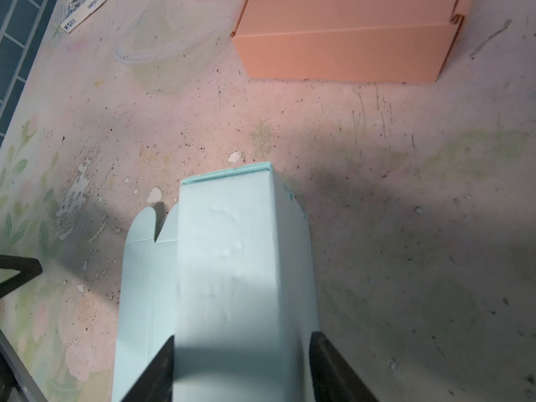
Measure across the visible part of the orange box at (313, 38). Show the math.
Real span ≈ 14.5 cm
Edges: (232, 38), (455, 38)
Apparent span = 455 - 232 = 223 px
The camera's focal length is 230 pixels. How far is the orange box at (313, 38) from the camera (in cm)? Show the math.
Depth = focal length × real span / apparent span = 230 × 14.5 / 223 = 15.0 cm
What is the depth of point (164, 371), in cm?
7.4
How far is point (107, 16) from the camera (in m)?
0.391
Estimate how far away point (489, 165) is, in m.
0.138
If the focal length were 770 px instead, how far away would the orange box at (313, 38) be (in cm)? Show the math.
Depth = focal length × real span / apparent span = 770 × 14.5 / 223 = 50.1 cm
